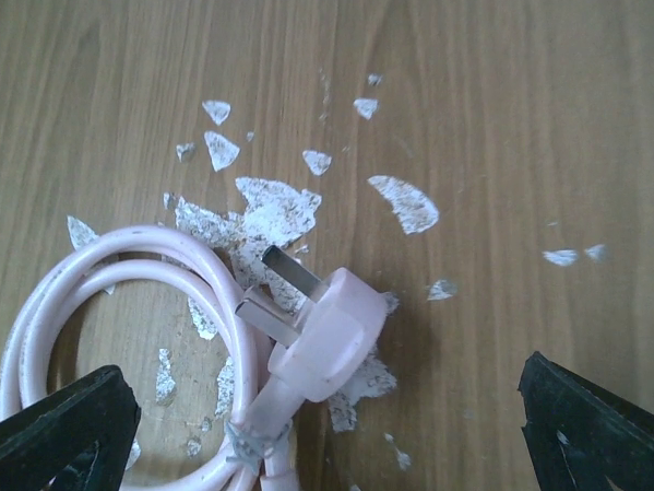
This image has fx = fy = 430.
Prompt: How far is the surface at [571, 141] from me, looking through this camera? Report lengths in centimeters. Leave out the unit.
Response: 14.2

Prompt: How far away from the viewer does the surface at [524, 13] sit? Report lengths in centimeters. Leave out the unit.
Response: 15.4

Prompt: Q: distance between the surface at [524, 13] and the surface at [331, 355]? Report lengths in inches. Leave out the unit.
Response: 5.5

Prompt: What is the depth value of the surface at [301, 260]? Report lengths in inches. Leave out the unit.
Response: 5.9

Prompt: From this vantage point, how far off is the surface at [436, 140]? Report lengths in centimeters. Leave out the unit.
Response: 15.0

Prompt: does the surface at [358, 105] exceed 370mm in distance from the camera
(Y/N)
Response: N

